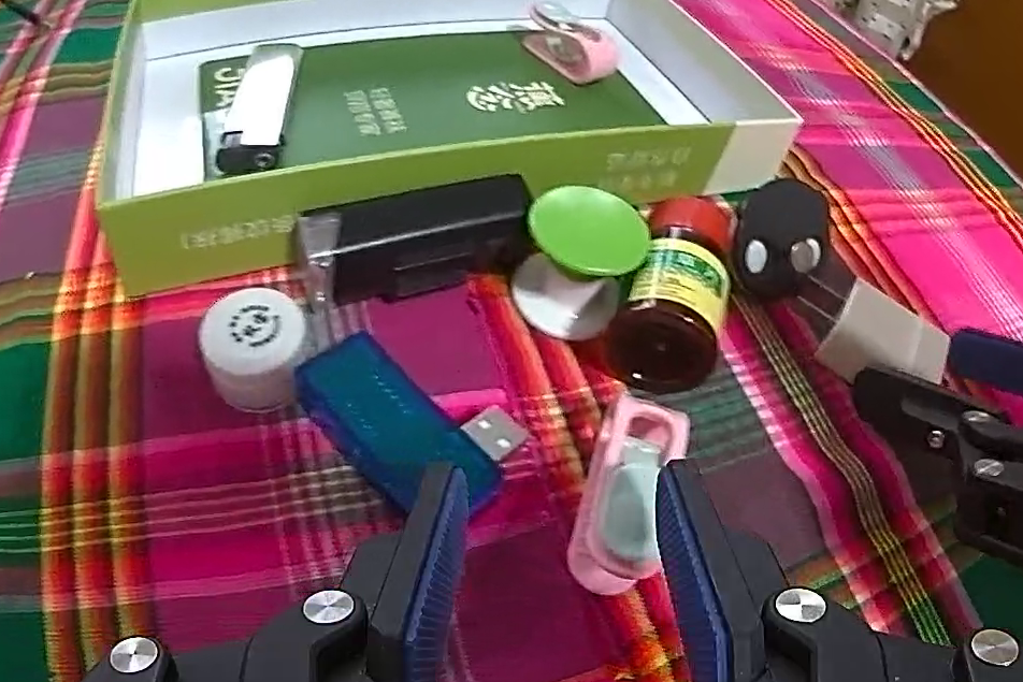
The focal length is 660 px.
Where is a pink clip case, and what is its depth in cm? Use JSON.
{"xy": [629, 509], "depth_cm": 13.4}
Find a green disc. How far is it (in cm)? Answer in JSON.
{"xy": [588, 230], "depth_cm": 17.7}
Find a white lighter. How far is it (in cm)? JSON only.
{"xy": [258, 112], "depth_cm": 21.0}
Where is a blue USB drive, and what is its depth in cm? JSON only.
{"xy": [398, 423], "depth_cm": 14.4}
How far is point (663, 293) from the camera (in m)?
0.164
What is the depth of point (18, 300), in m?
0.153
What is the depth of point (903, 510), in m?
0.171
